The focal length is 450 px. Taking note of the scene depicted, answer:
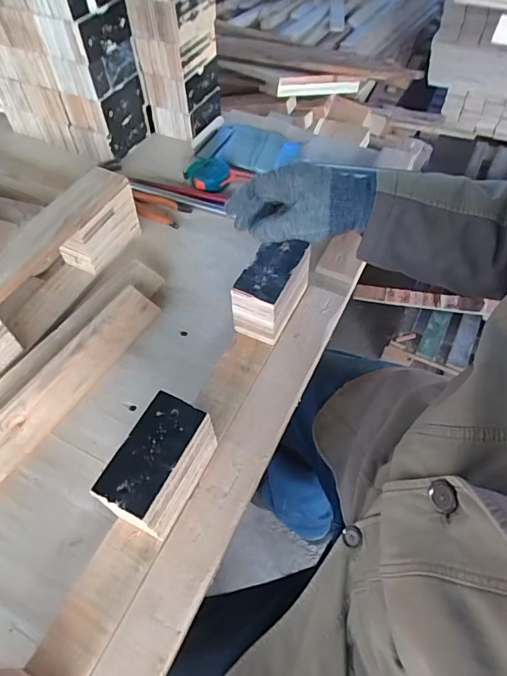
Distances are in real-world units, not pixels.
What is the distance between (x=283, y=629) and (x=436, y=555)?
0.243 m

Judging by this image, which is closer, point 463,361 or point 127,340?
point 127,340

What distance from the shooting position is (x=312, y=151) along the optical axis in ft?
2.857

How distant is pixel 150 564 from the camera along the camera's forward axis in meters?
0.453

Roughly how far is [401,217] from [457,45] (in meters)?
1.810

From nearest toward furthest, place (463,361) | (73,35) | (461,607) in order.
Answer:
(461,607), (73,35), (463,361)

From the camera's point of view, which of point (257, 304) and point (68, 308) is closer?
point (257, 304)

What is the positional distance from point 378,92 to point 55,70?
1.648 meters

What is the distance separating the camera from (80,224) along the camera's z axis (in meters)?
0.601

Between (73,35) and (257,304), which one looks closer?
(257,304)

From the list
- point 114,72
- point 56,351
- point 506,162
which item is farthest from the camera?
point 506,162

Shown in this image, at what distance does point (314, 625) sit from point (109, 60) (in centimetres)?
86.8

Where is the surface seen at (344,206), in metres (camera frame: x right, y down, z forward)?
(0.093, -0.135, 0.460)

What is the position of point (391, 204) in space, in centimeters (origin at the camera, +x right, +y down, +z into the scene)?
(14.2, -13.7, 45.8)

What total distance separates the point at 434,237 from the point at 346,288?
0.706ft

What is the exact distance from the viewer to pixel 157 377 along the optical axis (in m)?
0.603

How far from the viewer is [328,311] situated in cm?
63.2

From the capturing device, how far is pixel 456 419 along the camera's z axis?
314 millimetres

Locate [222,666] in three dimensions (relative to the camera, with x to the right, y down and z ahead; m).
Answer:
(-0.033, 0.348, 0.475)

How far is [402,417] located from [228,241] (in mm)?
376

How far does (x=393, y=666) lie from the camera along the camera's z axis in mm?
368

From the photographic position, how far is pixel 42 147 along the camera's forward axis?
2.942 ft

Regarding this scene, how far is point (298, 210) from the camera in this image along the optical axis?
18.07 inches
